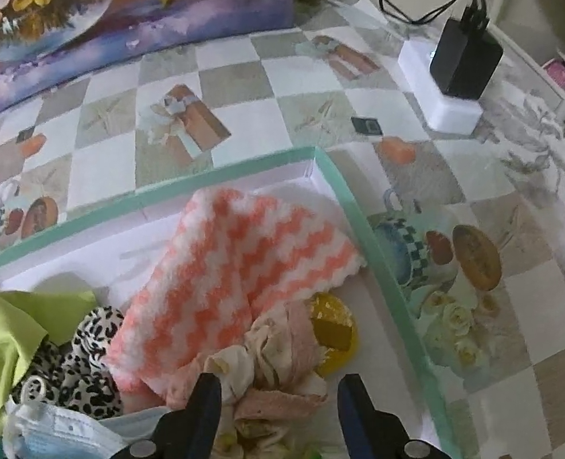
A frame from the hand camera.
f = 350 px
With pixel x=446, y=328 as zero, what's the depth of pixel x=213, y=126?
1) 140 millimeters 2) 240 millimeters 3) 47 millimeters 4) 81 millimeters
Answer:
4
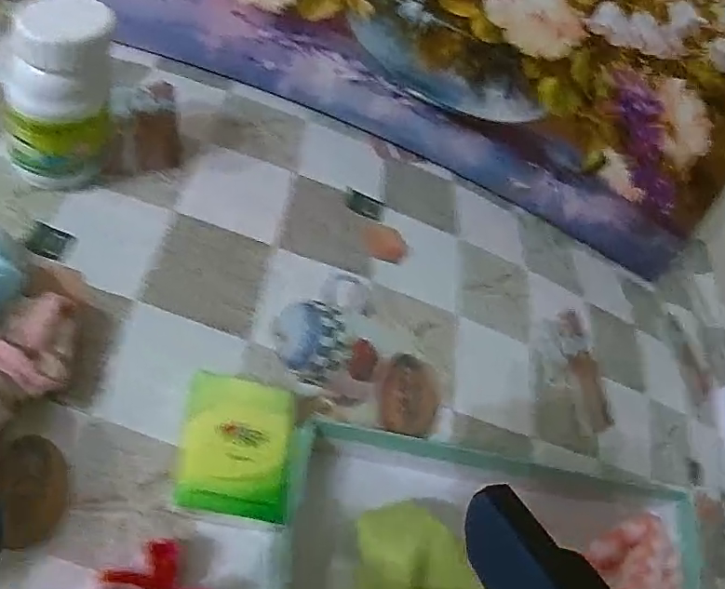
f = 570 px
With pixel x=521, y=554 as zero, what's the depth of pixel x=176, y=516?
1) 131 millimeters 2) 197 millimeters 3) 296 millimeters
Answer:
1
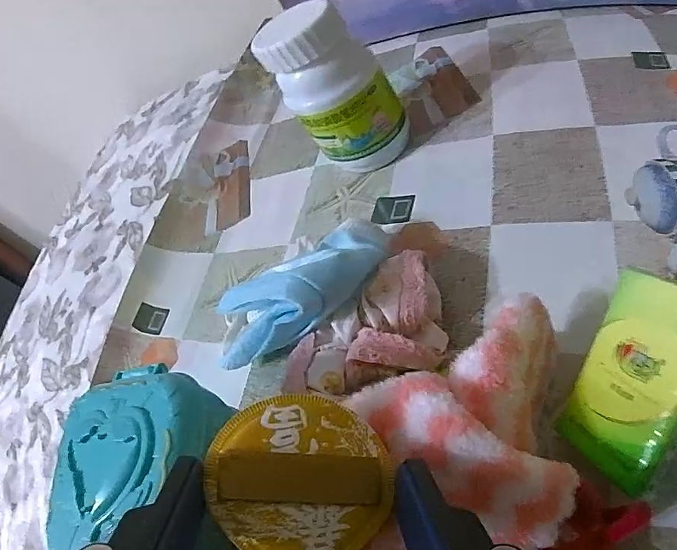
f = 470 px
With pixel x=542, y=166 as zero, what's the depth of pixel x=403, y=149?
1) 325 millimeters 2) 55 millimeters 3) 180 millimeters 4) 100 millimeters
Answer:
2
